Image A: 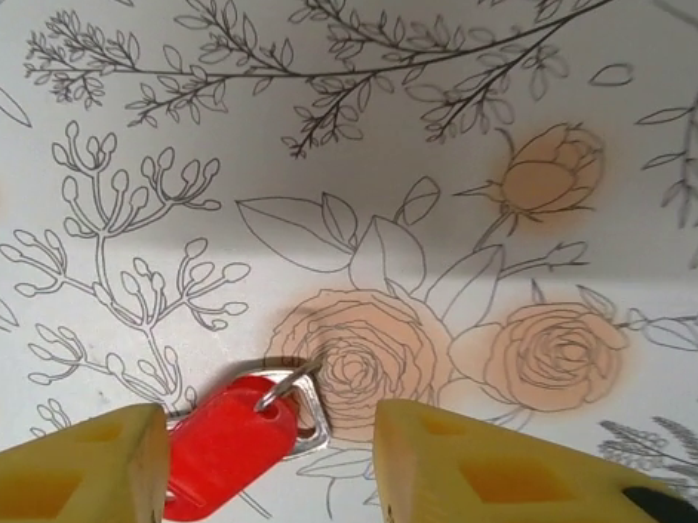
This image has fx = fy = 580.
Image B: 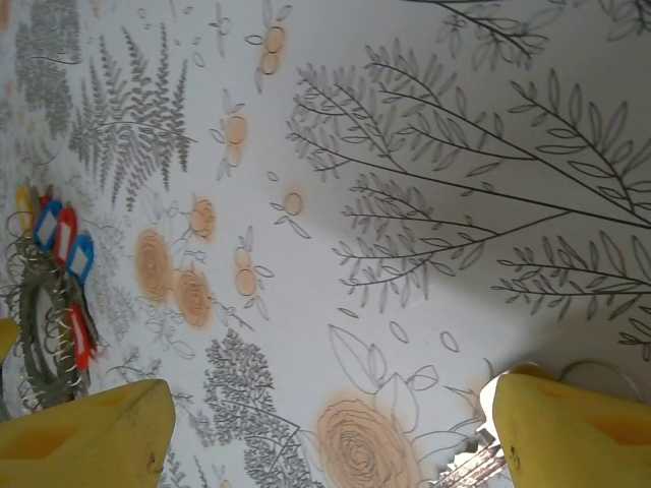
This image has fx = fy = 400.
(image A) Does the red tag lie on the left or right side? Left.
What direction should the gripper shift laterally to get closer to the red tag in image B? Left.
